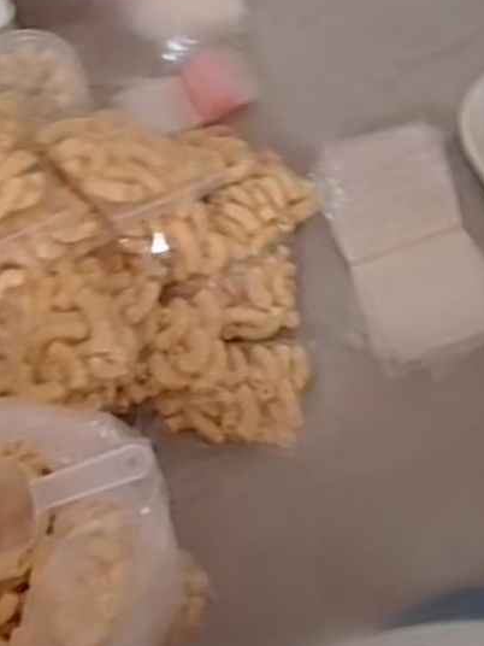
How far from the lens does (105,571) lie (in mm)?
534

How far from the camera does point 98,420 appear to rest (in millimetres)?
550

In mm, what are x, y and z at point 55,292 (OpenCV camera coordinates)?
(-129, -23, 641)

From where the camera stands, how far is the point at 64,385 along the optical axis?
0.631 metres

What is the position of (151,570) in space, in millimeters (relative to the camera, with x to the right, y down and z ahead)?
(-49, 136, 531)

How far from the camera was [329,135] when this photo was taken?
753mm

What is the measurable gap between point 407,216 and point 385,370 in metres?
0.126

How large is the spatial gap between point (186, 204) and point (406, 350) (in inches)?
8.20

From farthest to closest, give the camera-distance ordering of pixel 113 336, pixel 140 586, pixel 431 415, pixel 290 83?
1. pixel 290 83
2. pixel 431 415
3. pixel 113 336
4. pixel 140 586

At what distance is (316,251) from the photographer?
72.6 centimetres

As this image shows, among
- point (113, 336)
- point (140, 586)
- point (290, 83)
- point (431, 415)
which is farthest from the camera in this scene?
point (290, 83)

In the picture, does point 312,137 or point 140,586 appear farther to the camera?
point 312,137

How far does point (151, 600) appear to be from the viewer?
52.5cm

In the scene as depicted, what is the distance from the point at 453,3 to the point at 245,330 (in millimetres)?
370

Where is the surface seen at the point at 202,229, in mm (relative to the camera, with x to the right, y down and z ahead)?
(-29, -71, 679)

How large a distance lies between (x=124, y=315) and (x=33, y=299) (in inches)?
2.57

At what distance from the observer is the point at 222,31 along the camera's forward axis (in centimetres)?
79.7

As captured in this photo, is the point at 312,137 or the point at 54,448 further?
the point at 312,137

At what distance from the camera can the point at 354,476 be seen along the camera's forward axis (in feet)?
2.311

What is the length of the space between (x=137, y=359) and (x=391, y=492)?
21.9cm

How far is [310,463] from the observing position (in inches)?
27.77

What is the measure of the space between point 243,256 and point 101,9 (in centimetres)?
29.5

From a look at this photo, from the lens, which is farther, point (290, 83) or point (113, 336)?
point (290, 83)
